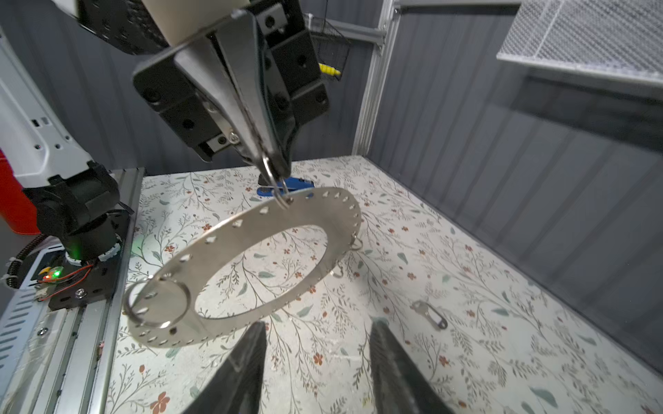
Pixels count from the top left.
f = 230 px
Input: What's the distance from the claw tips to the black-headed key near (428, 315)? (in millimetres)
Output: 369
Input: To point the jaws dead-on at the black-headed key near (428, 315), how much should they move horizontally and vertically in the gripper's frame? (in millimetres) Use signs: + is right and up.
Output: (186, -246)
